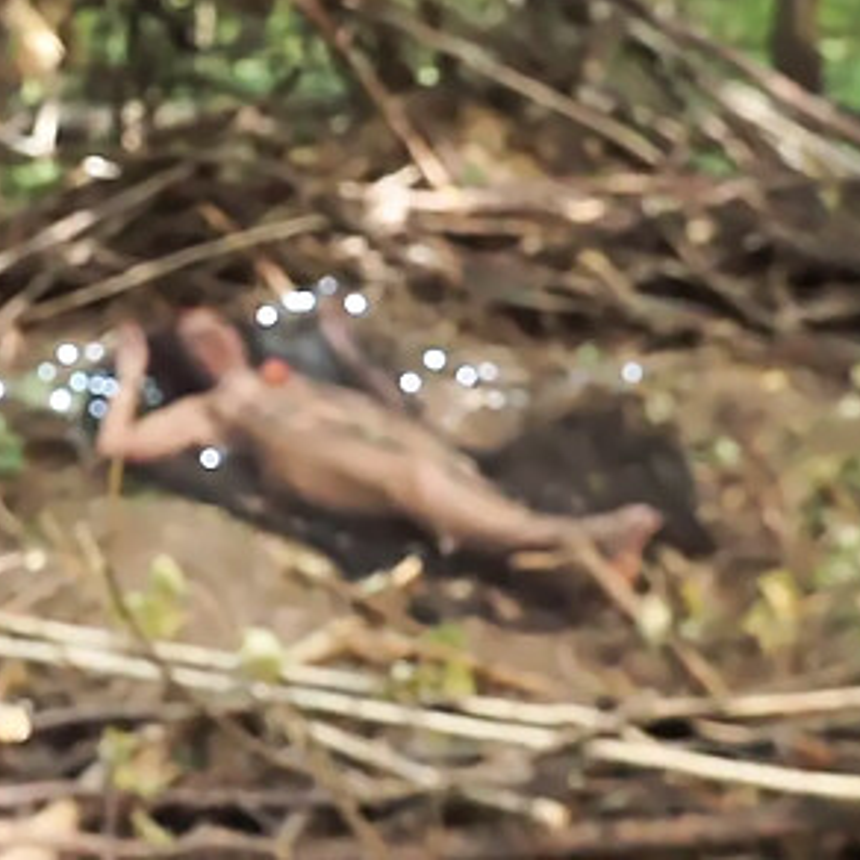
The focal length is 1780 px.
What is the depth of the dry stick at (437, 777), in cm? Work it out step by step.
Edges: (306, 732), (571, 823)
True span: about 30.1 cm
Span in the image = sqrt((571 - 306)^2 + (823 - 732)^2) = 280 px
Depth = focal length * true span / span in the image = 1780 * 30.1 / 280 = 191.3 cm
